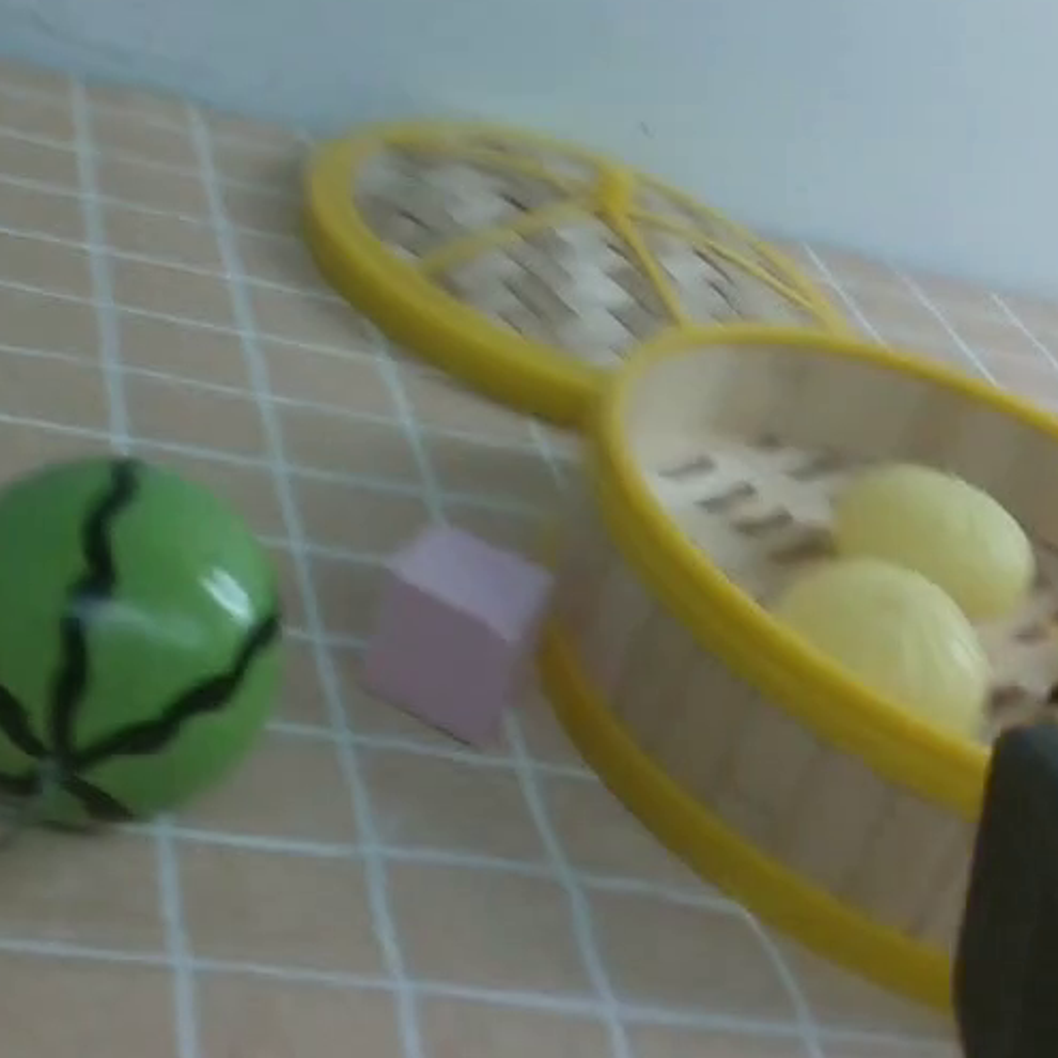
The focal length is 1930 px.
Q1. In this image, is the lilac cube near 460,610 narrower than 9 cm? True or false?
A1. true

